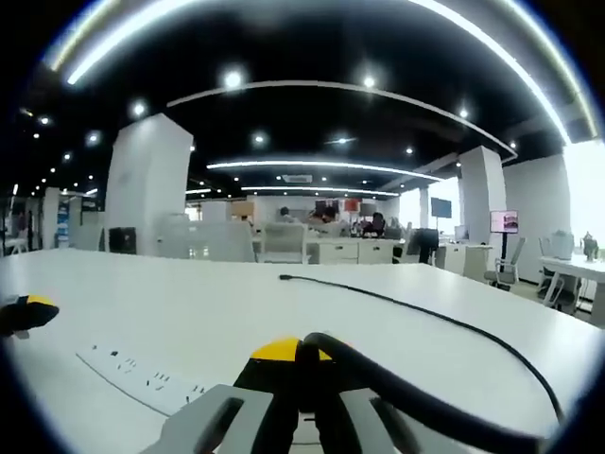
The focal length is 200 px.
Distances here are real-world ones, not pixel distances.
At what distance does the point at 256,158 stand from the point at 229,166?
740 mm

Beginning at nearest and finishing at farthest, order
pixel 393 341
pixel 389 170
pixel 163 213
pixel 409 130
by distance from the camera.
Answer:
pixel 393 341 → pixel 163 213 → pixel 409 130 → pixel 389 170

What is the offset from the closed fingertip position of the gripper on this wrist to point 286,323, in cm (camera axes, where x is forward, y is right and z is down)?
(13.6, -3.7, 6.1)

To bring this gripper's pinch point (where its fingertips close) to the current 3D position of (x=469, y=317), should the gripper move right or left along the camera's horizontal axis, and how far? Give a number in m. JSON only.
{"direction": "right", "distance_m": 0.261}

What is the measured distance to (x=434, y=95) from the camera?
5.956 ft

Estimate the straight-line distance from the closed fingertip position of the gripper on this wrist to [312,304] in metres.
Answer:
0.219

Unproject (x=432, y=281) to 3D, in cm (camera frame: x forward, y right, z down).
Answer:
(46.3, 35.0, 11.5)

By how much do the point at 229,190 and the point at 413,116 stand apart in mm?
4603

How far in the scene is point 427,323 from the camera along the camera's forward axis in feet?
0.792

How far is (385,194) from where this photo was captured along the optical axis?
5378mm

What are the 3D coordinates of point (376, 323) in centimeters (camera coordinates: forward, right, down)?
(26.0, 10.4, 12.1)

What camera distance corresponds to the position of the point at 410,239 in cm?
188.1

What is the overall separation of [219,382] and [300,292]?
0.921ft

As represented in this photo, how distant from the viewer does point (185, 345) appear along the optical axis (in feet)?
0.570

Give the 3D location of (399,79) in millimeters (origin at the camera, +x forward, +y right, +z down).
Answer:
(1756, 1223, -2077)

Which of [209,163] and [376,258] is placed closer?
[376,258]

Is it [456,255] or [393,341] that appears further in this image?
[456,255]

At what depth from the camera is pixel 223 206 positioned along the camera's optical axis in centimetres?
201.9

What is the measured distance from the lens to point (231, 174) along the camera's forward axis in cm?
485.3

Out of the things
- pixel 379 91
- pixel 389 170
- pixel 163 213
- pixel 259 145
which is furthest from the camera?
pixel 389 170

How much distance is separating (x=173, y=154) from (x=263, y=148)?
239.3cm

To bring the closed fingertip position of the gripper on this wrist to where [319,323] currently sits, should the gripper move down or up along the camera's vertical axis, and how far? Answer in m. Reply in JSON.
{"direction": "down", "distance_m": 0.062}

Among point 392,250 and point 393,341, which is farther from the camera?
point 392,250

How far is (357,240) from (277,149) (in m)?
3.385

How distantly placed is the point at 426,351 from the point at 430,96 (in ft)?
10.560

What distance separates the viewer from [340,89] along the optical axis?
2.213 m

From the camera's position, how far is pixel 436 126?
256.6 centimetres
